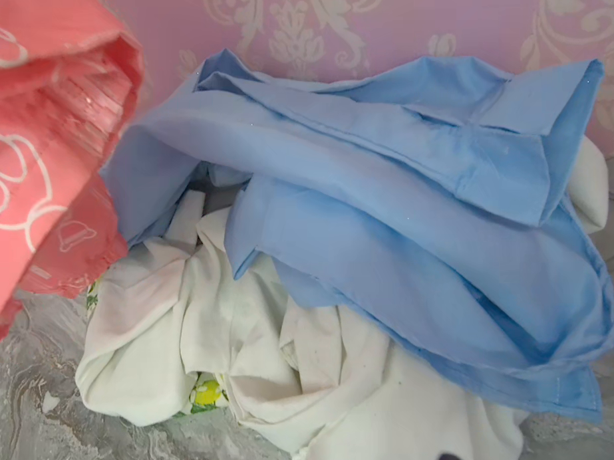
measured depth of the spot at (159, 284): 39.1 centimetres
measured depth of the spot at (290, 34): 44.3 centimetres
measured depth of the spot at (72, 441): 38.3 centimetres
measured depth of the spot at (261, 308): 36.9 centimetres
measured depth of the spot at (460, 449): 30.1 centimetres
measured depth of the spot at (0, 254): 15.2 centimetres
